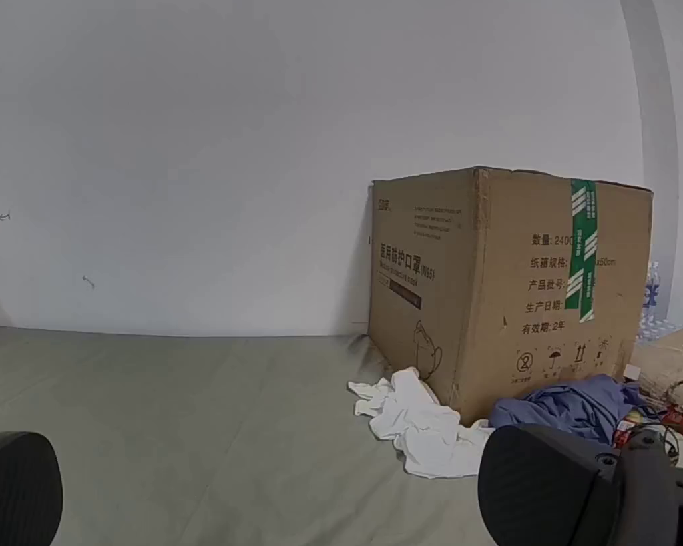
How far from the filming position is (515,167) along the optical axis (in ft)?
4.234

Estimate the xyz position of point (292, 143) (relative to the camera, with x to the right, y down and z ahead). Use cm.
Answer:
(-14.5, -40.0, 111.6)

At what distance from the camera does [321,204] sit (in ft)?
3.847

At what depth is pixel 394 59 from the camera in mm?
1128

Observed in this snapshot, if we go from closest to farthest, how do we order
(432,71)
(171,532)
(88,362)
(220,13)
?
1. (171,532)
2. (88,362)
3. (220,13)
4. (432,71)

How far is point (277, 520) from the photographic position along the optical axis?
45.4cm

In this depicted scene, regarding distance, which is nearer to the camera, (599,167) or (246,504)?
(246,504)

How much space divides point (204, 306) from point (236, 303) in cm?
10.2

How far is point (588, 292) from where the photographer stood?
0.698m

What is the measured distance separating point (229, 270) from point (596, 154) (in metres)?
1.549

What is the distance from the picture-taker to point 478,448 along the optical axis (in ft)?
1.914

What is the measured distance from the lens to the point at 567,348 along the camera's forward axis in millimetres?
711

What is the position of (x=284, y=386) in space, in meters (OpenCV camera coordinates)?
(-0.127, 0.268, 0.864)

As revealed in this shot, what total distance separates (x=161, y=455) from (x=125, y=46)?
1.182 meters

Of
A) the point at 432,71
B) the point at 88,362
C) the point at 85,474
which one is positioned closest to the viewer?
the point at 85,474

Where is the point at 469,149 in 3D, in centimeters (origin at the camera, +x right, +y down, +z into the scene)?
(45.4, -41.5, 123.9)

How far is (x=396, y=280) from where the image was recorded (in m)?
1.003

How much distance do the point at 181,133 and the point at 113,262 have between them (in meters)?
0.473

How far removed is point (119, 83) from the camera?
37.65 inches

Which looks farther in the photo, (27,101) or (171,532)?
(27,101)

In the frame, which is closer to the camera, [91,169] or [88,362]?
[88,362]

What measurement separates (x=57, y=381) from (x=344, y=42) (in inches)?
50.87

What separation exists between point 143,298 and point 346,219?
2.307ft
